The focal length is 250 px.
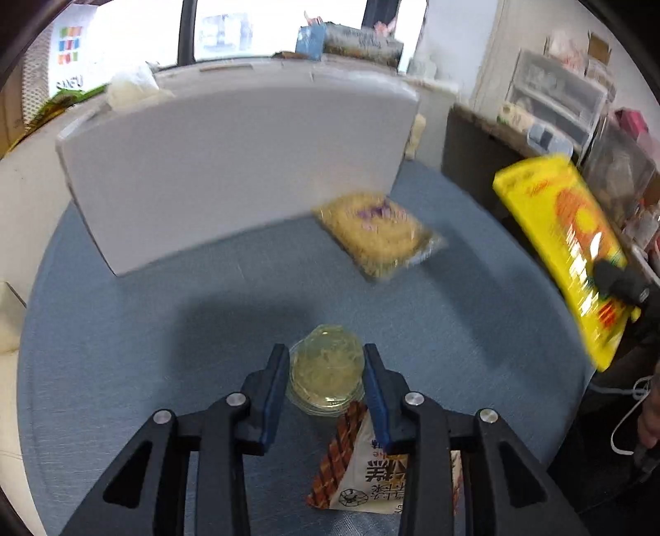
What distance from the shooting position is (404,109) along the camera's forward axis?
0.598ft

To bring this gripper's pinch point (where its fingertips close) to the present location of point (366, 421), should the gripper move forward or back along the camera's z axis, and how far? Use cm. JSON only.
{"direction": "back", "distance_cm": 2.1}

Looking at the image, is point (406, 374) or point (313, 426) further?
point (406, 374)

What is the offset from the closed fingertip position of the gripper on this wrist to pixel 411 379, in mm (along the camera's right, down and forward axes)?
(54, 24, 13)

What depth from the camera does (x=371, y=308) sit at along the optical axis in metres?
0.17

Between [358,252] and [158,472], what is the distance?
18.1cm

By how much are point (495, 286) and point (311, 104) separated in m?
0.23

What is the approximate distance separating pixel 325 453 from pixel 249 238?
165 mm

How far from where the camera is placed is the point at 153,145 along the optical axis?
0.11m

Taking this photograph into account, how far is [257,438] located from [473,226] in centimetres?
31.5

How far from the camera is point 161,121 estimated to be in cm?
9.9

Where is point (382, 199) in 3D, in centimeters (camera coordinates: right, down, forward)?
(5.4, -8.2, 22.8)

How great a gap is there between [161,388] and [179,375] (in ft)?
0.05

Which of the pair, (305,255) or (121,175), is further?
(305,255)

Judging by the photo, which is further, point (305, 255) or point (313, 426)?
point (305, 255)

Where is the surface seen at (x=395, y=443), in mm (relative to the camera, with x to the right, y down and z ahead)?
(21, 49, 65)

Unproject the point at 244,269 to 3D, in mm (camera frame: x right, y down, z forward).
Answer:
(-59, -12, 178)

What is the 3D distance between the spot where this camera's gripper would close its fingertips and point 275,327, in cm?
4.0

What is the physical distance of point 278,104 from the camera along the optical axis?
0.13 metres

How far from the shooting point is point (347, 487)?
0.09 metres

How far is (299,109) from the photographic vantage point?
14.2 centimetres

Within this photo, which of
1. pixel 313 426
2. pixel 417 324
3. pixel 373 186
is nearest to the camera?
pixel 313 426

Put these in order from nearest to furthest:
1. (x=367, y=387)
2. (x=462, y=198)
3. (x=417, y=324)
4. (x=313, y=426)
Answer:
1. (x=367, y=387)
2. (x=313, y=426)
3. (x=417, y=324)
4. (x=462, y=198)

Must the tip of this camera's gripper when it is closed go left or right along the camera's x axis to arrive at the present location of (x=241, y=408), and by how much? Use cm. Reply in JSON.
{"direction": "left", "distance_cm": 2.8}

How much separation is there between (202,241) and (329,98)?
0.15 m

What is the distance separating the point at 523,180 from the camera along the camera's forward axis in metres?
0.11

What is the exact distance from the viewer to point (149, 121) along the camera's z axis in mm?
94
